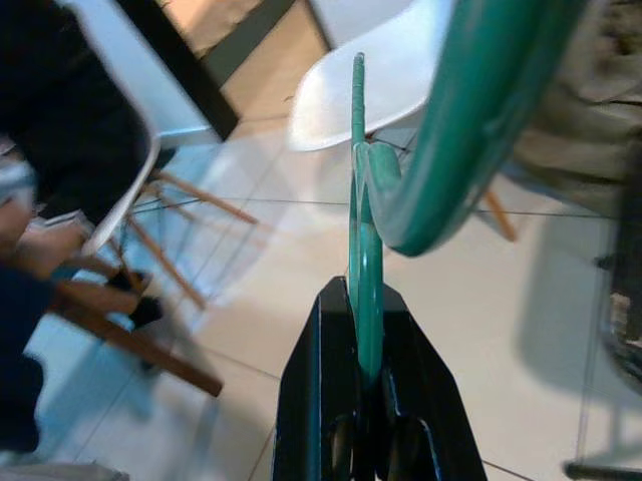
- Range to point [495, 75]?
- Its depth is about 2.0 inches.
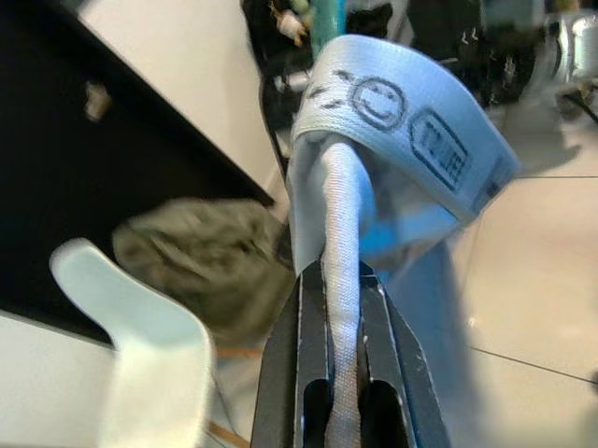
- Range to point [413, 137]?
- Its depth is about 4.5 inches.
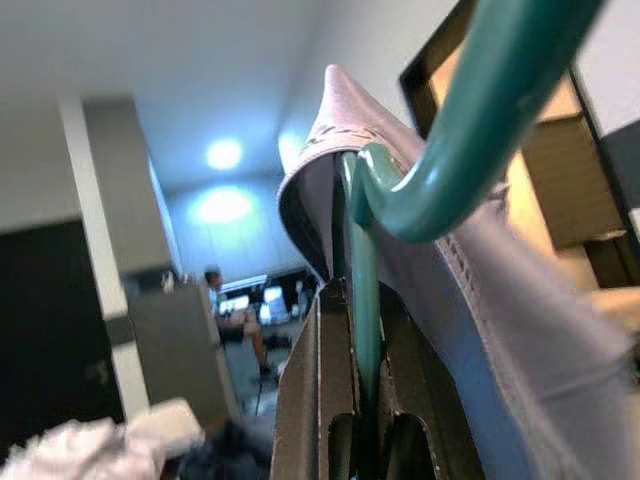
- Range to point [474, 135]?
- Its depth is about 2.1 inches.
